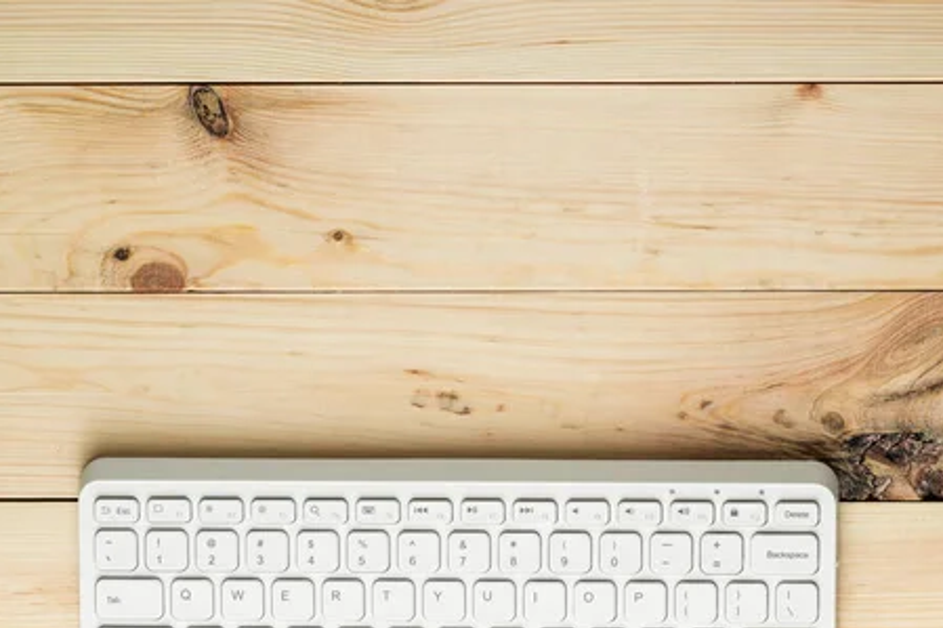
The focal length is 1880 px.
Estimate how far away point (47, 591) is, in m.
0.738
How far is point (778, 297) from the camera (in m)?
0.726
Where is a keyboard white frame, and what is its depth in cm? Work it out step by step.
Position in the image: (456, 490)
Endpoints: (85, 578), (834, 616)
Apparent size = √((834 - 85)² + (616 - 578)²) = 750 px
Actual size ≈ 28.8 cm
Depth = focal length × actual size / apparent size = 1880 × 28.8 / 750 = 72.2 cm
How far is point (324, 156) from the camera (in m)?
0.724
